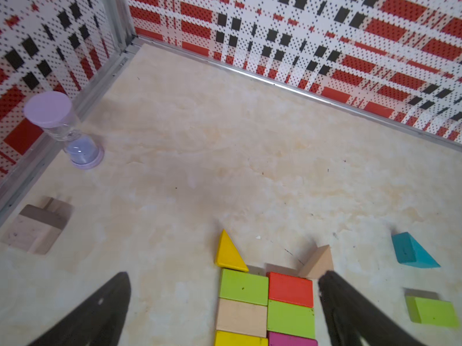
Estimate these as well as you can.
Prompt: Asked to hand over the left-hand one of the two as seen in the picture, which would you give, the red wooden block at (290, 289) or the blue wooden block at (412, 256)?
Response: the red wooden block

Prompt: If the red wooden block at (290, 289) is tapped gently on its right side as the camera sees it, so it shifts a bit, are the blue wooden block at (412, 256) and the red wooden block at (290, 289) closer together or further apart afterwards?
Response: further apart

